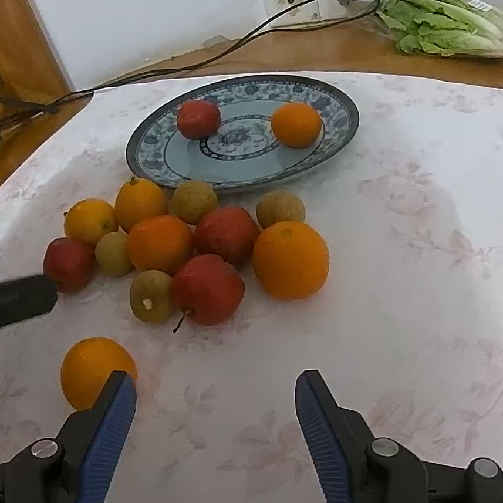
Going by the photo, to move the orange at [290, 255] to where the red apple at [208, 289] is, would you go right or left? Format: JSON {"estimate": "left"}
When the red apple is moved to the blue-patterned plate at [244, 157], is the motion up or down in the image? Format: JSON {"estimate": "up"}
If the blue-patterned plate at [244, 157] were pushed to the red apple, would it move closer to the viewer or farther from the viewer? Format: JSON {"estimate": "closer"}
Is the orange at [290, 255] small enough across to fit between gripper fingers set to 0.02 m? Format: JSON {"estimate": false}
